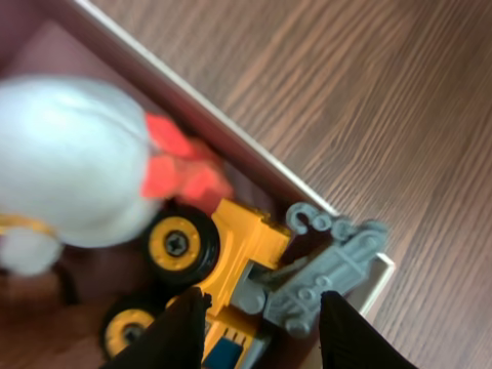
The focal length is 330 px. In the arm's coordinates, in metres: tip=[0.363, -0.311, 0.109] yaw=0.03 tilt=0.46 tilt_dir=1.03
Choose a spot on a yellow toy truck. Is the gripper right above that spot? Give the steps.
Yellow toy truck: at (215, 254)
Where the gripper would land: (231, 256)
Gap right in the image ≈ -0.007 m
Gap up in the image ≈ 0.001 m
Image right, in the arm's axes = (cos(yaw), sin(yaw)) = (cos(0.03), sin(0.03)) = (1.000, 0.030)
Image up, in the arm's axes = (-sin(yaw), cos(yaw)) = (-0.030, 1.000)
Move = gap right · image right + gap up · image up = -0.007 · (1.000, 0.030) + 0.001 · (-0.030, 1.000) = (-0.007, 0.001) m
Goal = tip + move = (0.363, -0.311) + (-0.007, 0.001) = (0.356, -0.310) m
Length of the move = √((-0.007)² + 0.001²) = 0.007 m
Lined up (within 0.02 m)? 0.007 < 0.02, so yes
